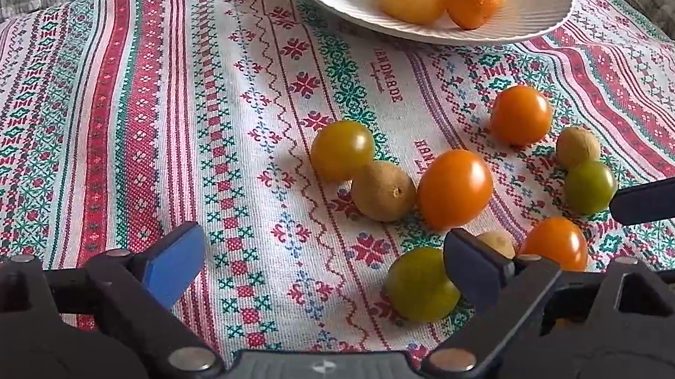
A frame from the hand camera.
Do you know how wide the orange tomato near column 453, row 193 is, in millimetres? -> 37 mm
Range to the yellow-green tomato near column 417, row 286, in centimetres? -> 15.5 cm
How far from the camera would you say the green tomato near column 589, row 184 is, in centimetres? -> 18.7 cm
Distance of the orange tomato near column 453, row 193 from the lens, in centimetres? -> 18.2 cm
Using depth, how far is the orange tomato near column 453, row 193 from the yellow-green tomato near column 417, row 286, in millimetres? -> 46 mm
